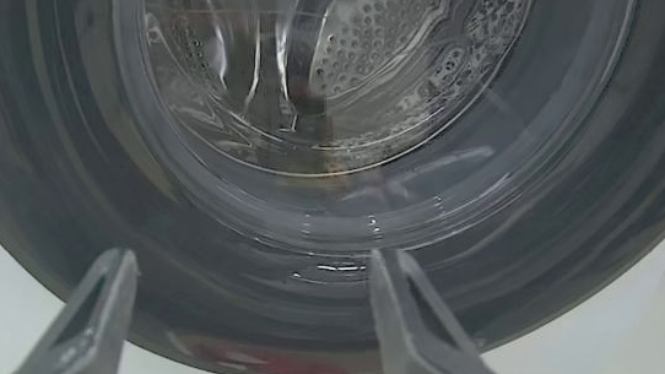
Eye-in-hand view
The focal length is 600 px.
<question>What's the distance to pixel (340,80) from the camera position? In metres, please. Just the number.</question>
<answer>0.410</answer>
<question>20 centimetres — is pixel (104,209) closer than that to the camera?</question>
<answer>No</answer>
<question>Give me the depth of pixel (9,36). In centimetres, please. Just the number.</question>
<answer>28.1</answer>
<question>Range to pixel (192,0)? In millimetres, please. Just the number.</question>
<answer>344</answer>
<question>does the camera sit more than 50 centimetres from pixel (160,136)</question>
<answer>No</answer>
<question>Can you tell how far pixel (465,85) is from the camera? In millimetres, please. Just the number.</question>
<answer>434</answer>
